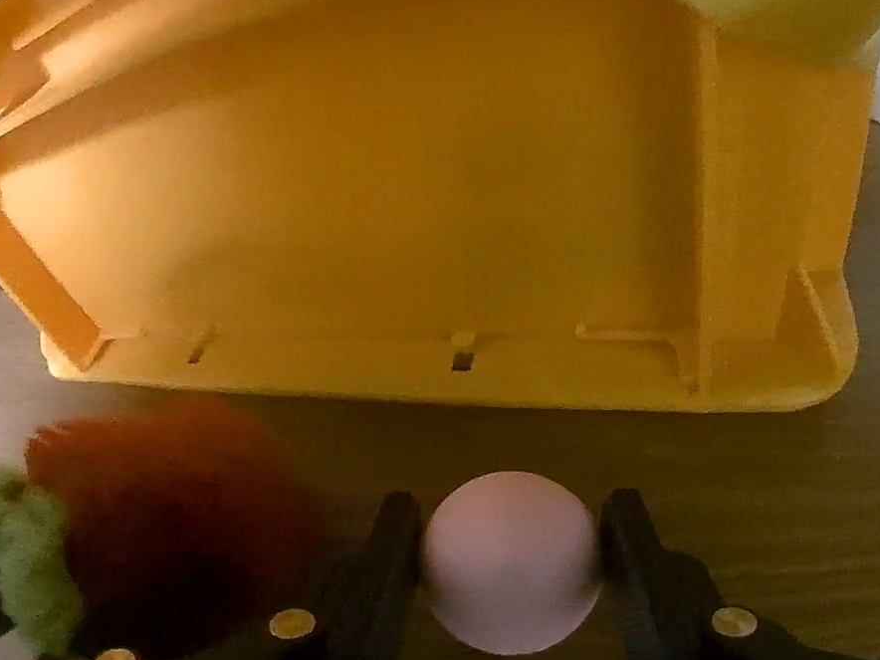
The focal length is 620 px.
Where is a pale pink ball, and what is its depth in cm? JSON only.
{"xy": [511, 560], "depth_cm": 9.7}
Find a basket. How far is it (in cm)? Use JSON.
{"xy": [422, 156], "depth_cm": 11.0}
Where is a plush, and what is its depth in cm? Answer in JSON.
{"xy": [171, 537], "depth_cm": 11.5}
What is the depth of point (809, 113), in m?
0.089
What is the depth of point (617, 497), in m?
0.111
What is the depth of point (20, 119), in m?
0.100
